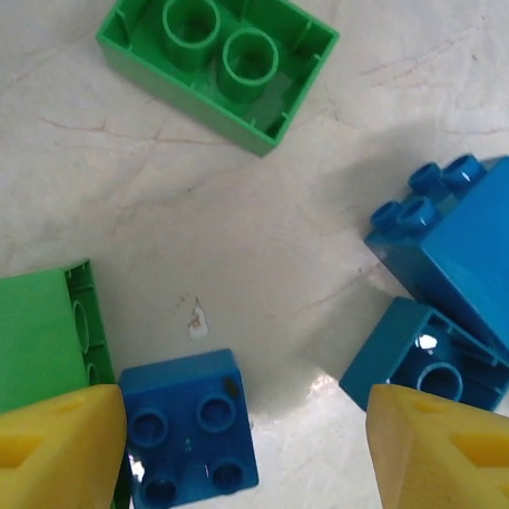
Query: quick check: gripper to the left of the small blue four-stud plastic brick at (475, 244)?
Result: yep
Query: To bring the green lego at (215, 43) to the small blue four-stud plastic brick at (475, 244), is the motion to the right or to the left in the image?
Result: right
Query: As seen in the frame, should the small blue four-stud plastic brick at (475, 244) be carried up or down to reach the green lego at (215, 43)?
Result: up
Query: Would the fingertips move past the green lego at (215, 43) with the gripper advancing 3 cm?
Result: nope
